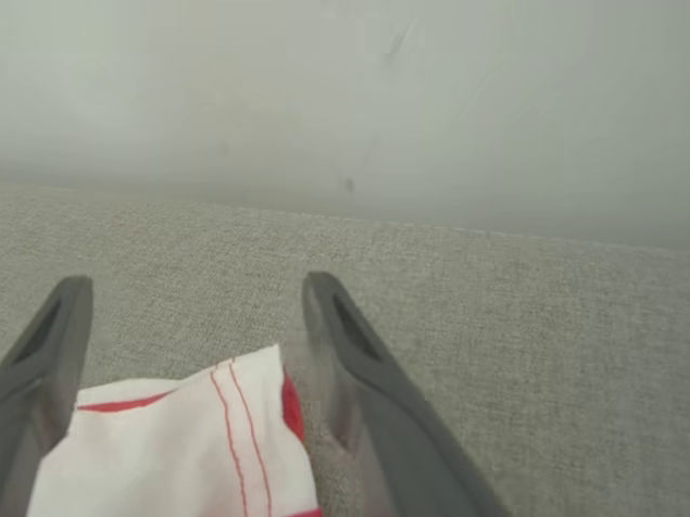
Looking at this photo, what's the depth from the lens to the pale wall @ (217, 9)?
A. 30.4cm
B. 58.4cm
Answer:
A
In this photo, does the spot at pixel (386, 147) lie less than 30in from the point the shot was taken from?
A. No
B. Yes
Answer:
B
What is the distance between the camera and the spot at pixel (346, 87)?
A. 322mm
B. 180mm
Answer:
A
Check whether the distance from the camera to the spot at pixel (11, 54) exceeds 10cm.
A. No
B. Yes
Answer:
B
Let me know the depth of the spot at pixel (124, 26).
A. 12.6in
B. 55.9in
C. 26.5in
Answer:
A
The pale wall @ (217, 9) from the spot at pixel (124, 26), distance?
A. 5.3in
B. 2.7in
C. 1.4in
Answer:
B
